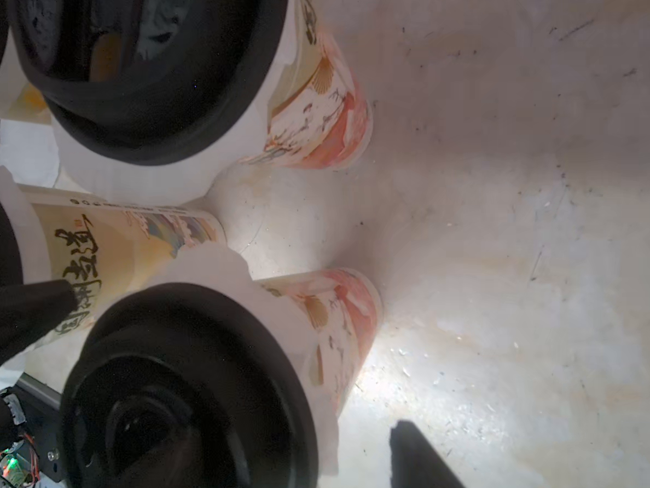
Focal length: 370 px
On the wrist camera, does the arm need to shift up or down to be pointed dead at the black lid @ (148, 26)?
Up
If you want to line up with the black lid @ (148, 26), is it a left or a right move?
Left
Robot, how far forward along the tool axis is the black lid @ (148, 26) from your fingertips? Answer in centimetres. No need to be exact.
About 4 cm
